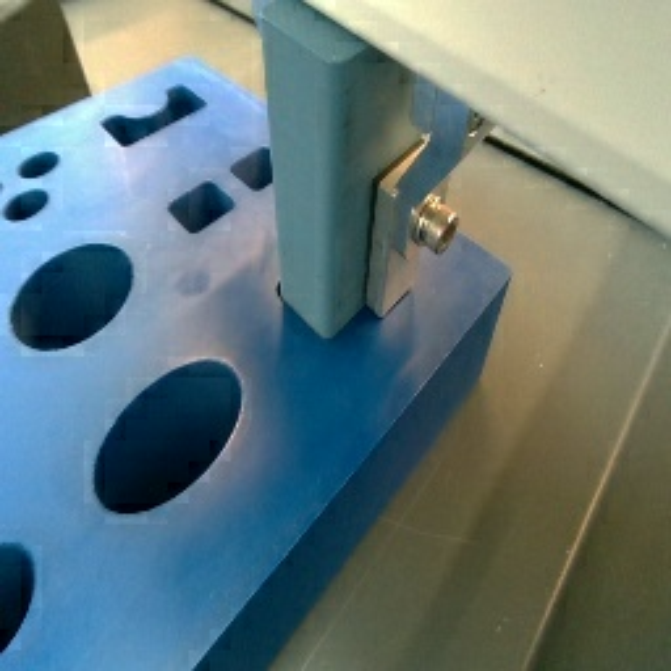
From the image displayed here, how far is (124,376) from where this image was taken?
132mm

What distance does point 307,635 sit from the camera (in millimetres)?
136

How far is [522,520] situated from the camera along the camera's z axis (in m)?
0.155

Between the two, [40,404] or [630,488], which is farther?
[630,488]

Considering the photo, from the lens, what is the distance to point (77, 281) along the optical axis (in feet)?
0.568

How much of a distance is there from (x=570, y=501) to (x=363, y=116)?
0.447ft

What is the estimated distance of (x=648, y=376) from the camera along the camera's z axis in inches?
7.39

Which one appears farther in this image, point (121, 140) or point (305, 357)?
point (121, 140)

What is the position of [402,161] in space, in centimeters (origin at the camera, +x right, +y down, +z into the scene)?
(2.1, -3.8, 11.8)

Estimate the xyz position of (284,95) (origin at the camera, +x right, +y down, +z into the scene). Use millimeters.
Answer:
(-11, -45, 102)

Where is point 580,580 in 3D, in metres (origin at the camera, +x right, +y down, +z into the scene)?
(0.089, 0.064, 0.143)

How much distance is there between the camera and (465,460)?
0.168 meters

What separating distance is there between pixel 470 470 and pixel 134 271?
145mm

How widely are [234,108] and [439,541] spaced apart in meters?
0.189

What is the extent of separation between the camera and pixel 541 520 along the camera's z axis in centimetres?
15.5

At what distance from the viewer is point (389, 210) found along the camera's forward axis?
11.6 centimetres

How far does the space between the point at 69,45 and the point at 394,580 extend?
1.216 ft

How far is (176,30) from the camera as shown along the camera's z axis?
42.4 centimetres

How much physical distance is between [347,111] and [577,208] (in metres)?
0.221

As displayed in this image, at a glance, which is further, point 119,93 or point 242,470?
point 119,93

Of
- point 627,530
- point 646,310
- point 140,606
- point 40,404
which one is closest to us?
point 140,606

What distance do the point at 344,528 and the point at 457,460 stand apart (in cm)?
6.3

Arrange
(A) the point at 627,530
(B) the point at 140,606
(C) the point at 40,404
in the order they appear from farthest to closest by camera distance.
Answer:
(A) the point at 627,530, (C) the point at 40,404, (B) the point at 140,606
